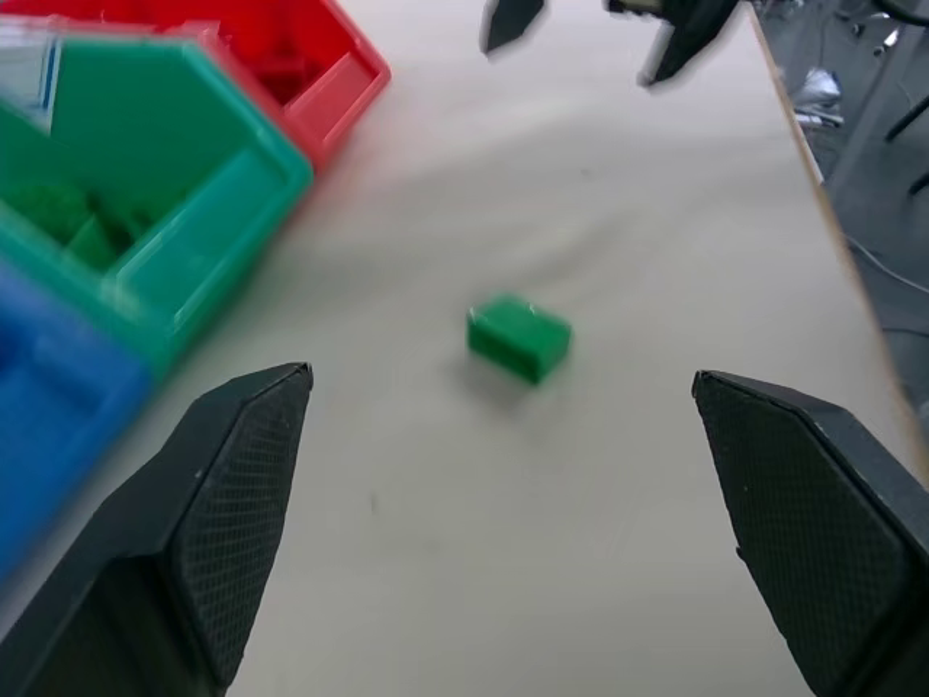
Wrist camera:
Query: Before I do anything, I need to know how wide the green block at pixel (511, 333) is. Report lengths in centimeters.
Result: Approximately 2.5 centimeters.
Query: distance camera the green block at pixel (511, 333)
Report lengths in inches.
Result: Around 7.7 inches.
